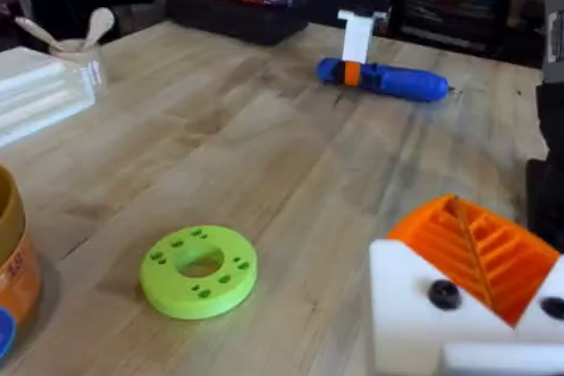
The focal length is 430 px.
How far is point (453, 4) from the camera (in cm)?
173.0
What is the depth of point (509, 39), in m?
1.758
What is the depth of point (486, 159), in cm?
56.6
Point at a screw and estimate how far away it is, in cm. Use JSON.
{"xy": [443, 296], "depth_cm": 11.0}
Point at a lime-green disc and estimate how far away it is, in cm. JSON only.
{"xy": [210, 248], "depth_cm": 36.3}
